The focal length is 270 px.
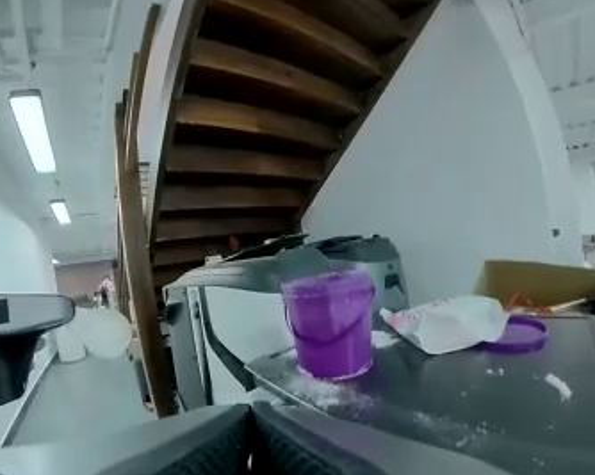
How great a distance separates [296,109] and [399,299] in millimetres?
1264

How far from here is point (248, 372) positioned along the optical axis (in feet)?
1.679

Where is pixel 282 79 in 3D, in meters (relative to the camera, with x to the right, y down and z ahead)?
(-0.061, -0.825, 1.316)

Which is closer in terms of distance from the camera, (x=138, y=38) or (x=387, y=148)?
(x=138, y=38)

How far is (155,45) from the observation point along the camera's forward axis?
117.1 cm

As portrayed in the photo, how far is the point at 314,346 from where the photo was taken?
43.3cm

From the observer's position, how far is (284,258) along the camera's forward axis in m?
0.863

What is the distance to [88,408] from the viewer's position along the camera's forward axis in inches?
64.01

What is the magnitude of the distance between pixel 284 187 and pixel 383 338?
1.689 metres

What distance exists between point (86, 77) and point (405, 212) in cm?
240.6

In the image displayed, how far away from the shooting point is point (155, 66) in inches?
49.74

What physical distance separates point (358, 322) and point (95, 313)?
14.87 inches

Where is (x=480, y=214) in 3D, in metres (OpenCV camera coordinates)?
(0.991, -0.144, 1.356)

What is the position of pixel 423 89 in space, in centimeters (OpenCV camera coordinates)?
(76.1, -89.0, 149.4)

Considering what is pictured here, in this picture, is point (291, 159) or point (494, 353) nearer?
point (494, 353)

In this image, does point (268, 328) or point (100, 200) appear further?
point (100, 200)

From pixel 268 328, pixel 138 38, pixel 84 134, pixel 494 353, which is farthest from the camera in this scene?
pixel 84 134

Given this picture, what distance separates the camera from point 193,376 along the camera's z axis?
0.893 m

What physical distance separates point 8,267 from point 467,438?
356.8cm

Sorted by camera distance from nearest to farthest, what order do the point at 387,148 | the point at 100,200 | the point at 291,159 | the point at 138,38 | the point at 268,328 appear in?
the point at 268,328, the point at 138,38, the point at 387,148, the point at 291,159, the point at 100,200

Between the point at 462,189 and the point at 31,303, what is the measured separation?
1.721m

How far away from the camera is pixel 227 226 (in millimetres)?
1988

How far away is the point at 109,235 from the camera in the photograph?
138.62 inches
